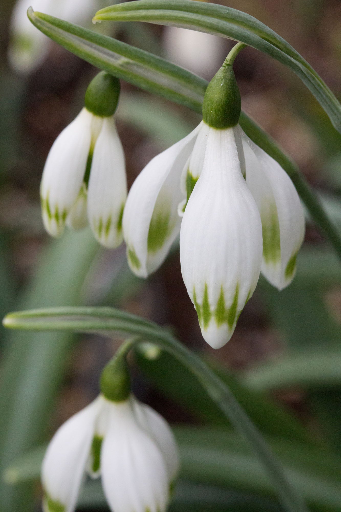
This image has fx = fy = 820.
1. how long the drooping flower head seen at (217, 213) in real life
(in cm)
Best guess, 3.5 cm.
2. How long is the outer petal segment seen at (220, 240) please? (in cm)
Approximately 2.5 cm.
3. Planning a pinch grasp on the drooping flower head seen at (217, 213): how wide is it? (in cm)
Just about 2.1 cm.
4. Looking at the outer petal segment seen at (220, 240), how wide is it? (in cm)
Around 0.9 cm, I'd say.
